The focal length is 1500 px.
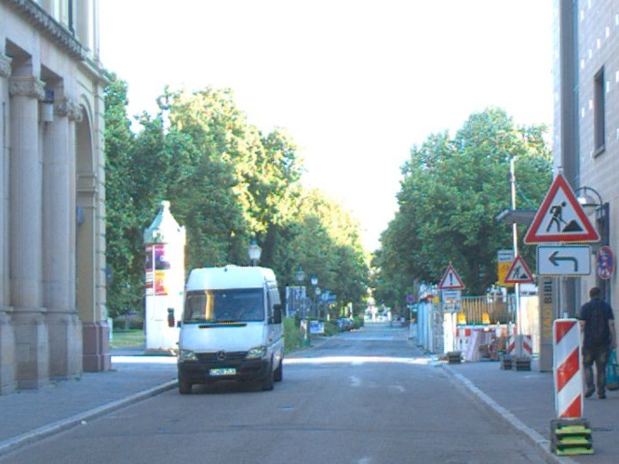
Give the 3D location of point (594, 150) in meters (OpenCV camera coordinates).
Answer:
(5.88, -1.61, 31.03)

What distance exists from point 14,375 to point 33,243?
3.37m

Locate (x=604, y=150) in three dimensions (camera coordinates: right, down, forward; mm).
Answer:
(5791, -1535, 29482)

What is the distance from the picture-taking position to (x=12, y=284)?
98.6ft

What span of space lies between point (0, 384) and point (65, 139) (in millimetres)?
7683

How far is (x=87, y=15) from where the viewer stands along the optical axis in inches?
1458

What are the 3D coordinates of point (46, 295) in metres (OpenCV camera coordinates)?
(-5.73, 1.32, 32.85)

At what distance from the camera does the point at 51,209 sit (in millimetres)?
32936

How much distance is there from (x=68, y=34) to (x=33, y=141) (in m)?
3.16

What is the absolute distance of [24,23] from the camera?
29.2 meters

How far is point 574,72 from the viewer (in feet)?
118

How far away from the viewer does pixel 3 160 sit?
2757 cm

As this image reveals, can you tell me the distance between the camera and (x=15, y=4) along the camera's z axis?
28.0 meters

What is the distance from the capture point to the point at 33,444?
1914 centimetres

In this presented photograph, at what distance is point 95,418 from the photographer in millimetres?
23601
